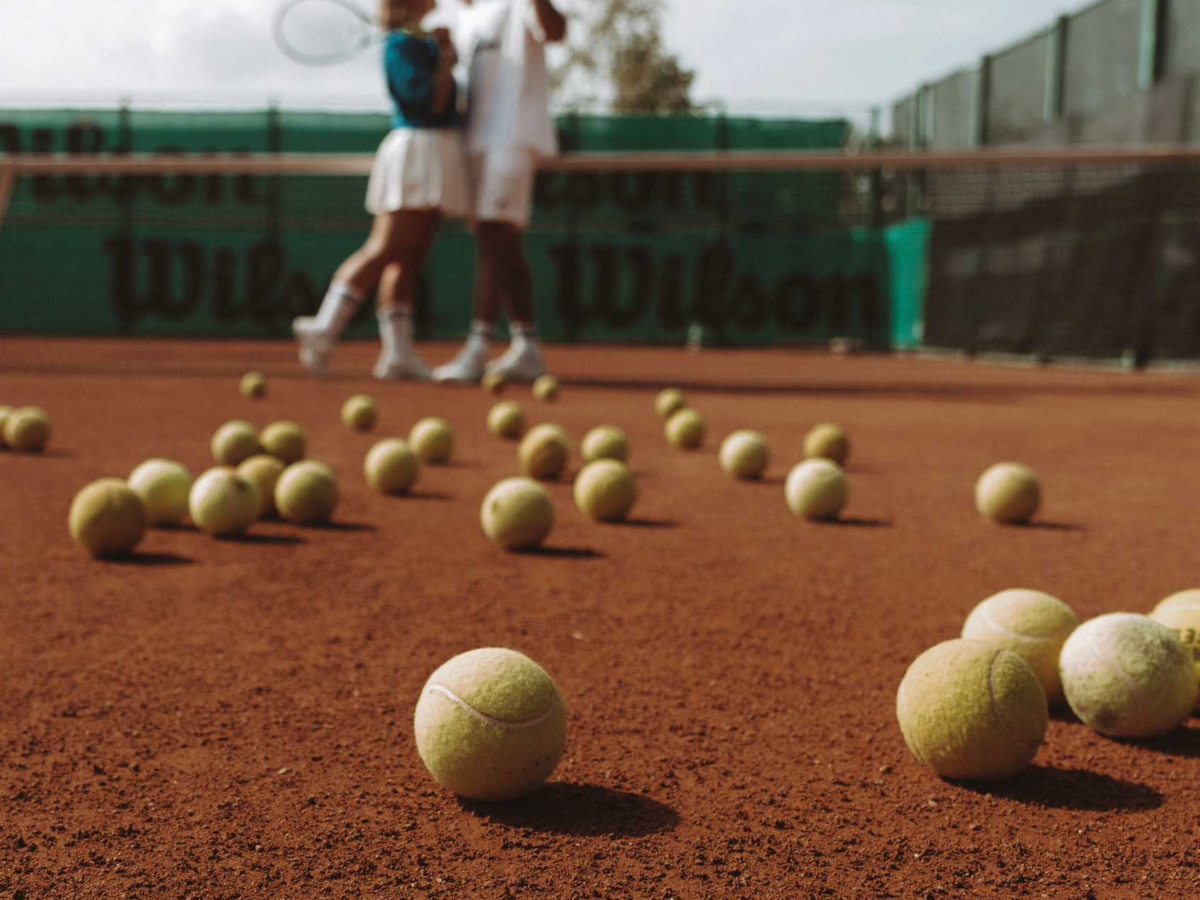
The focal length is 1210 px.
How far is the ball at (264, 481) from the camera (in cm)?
129.8
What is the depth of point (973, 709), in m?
0.55
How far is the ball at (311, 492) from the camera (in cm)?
126.9
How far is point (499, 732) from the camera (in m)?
0.52
